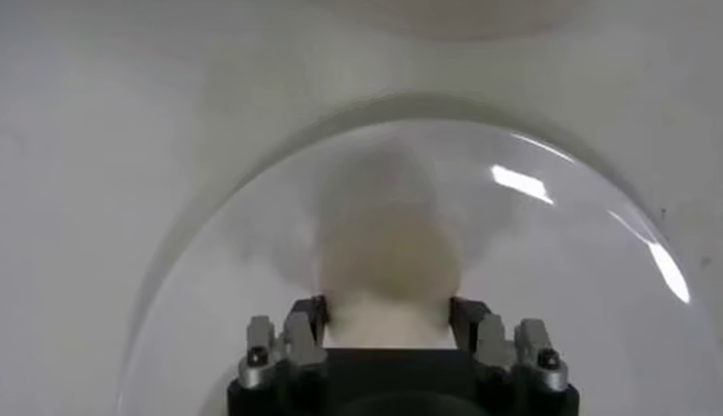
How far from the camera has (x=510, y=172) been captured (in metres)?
0.24

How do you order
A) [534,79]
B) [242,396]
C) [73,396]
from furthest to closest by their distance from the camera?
[534,79]
[73,396]
[242,396]

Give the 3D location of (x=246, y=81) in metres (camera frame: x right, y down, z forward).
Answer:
(-0.067, -0.073, 0.254)

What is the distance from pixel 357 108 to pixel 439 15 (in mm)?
78

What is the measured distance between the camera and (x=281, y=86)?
0.837 ft

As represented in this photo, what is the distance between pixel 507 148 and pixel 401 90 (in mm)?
70

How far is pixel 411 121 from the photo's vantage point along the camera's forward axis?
0.23 m

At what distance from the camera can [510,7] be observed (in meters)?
0.27

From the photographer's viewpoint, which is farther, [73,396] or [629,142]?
[629,142]

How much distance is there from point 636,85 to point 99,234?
33.2cm

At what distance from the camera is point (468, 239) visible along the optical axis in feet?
0.81

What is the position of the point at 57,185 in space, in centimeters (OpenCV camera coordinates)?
(-16.5, -1.2, 23.9)

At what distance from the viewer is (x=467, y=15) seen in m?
0.27

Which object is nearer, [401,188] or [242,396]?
[242,396]

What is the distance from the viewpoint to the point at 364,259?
23.5 centimetres

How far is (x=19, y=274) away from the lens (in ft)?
0.76

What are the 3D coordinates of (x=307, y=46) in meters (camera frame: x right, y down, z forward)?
(-0.032, -0.096, 0.259)

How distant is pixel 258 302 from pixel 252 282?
0.01 meters

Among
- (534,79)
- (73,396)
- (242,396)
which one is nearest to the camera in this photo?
(242,396)

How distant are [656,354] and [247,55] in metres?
0.29

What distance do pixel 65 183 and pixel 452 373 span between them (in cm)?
22.3

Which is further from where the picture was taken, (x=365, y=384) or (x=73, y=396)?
(x=73, y=396)

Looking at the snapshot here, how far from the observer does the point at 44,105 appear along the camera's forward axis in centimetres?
24.3
